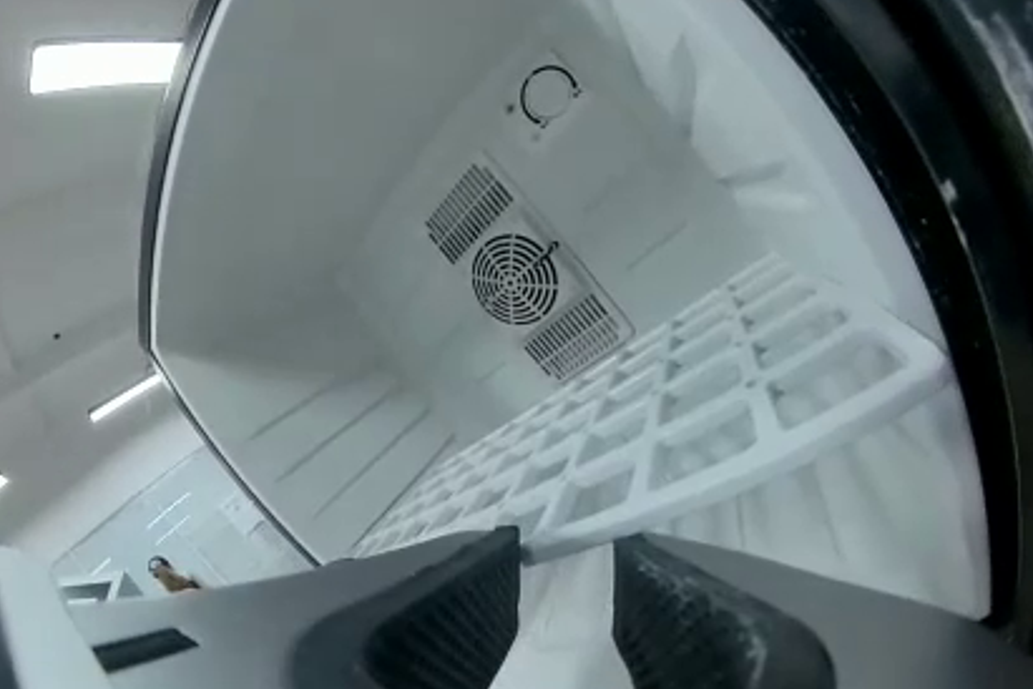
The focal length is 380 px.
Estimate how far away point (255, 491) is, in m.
0.224
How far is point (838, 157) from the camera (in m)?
0.066
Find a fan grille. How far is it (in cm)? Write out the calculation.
Position in the image: (508, 280)
Edge pixels: (516, 232), (516, 325)
Span in pixels = 325 − 232 = 93 px
Actual span ≈ 8.1 cm
Depth = focal length × actual span / span in pixels = 380 × 8.1 / 93 = 33.1 cm
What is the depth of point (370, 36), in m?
0.154
